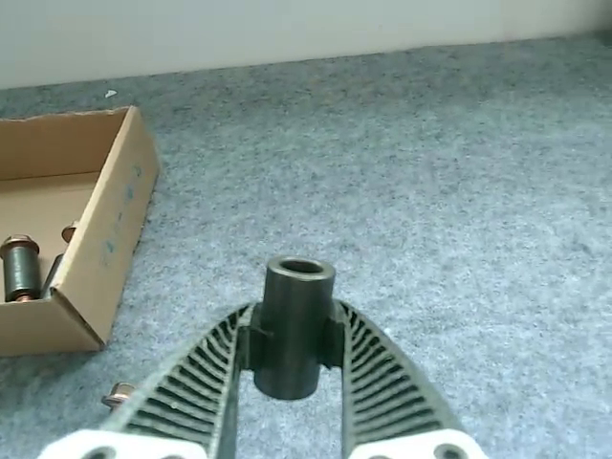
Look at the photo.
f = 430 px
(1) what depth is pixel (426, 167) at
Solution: 30.7 cm.
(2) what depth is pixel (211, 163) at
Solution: 32.8 cm.
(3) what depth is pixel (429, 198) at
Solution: 28.7 cm.
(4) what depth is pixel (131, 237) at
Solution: 26.8 cm.
